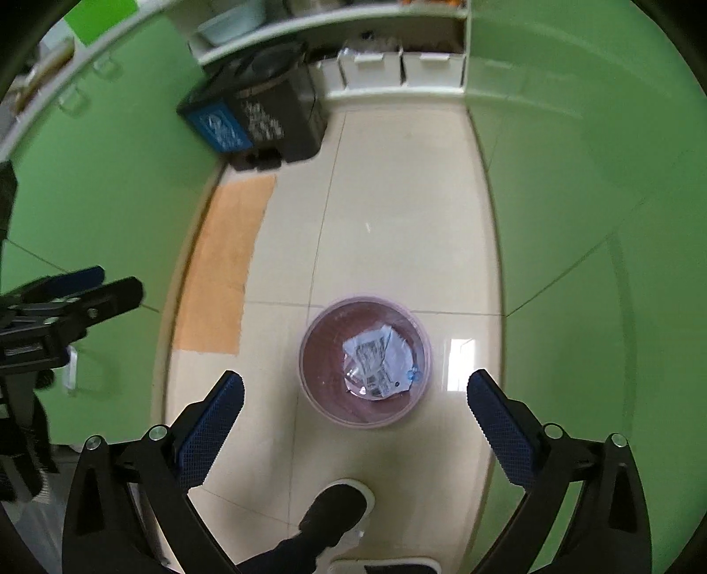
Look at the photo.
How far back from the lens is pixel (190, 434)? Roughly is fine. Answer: around 6 centimetres
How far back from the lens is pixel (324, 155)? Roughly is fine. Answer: around 81 centimetres
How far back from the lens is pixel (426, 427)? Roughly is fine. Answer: around 54 centimetres
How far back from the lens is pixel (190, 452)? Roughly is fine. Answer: around 6 centimetres
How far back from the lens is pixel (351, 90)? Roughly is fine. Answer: around 79 centimetres
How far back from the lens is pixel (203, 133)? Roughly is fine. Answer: around 67 centimetres
